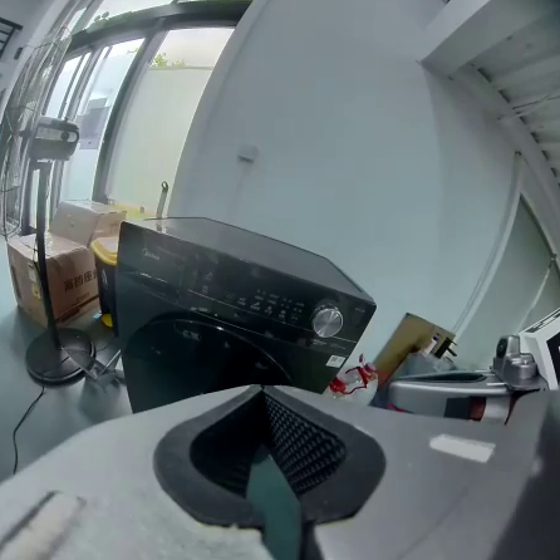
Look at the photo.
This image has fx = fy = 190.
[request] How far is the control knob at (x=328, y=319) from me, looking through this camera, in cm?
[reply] 34.7 cm.
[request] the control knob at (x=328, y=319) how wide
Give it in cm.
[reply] 6.0 cm.
